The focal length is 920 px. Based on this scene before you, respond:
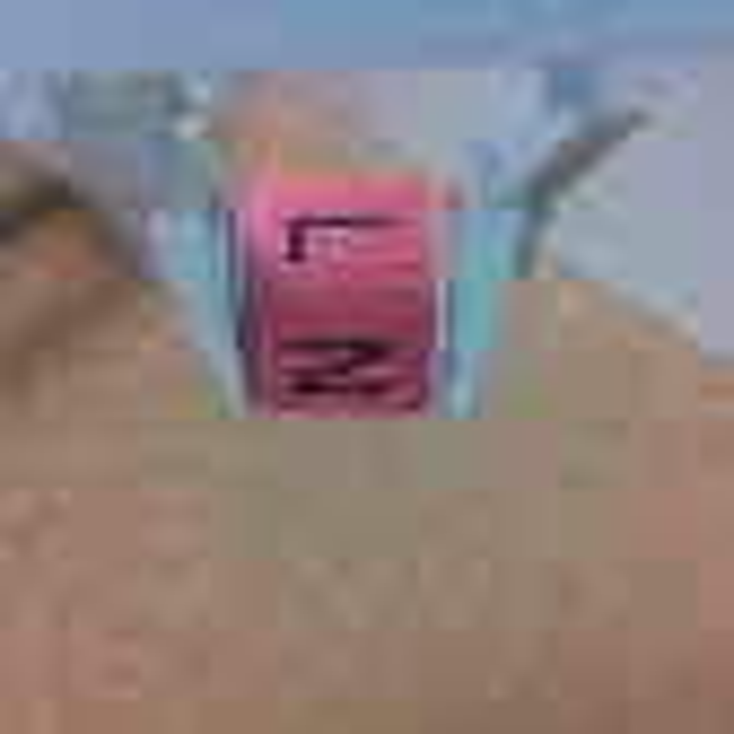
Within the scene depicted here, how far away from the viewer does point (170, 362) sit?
1.532 feet

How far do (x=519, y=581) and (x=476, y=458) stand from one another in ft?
0.203

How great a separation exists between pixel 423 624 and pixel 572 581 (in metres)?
0.069

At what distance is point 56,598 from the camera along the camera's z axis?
0.404 m

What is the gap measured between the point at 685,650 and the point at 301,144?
33.9 centimetres

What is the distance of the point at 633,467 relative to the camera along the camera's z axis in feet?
1.439

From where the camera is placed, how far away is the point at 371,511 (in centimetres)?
42.6

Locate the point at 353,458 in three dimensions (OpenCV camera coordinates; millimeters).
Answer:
(-11, 43, 439)

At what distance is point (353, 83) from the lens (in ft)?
1.755

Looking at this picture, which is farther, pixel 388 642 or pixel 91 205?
pixel 91 205

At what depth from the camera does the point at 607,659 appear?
15.39 inches

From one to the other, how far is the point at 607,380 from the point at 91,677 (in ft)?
0.907

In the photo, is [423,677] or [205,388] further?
[205,388]

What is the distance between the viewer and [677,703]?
1.252ft

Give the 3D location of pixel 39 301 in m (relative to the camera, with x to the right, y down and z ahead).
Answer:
(-0.178, -0.035, 0.488)

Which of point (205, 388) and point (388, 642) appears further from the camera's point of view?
point (205, 388)

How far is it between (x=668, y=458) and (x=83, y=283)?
0.314 meters

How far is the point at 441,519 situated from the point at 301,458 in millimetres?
73

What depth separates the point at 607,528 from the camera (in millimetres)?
422

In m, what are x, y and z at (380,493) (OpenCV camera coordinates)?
(0.002, 0.059, 0.430)

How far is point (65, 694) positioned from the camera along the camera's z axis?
0.382 metres
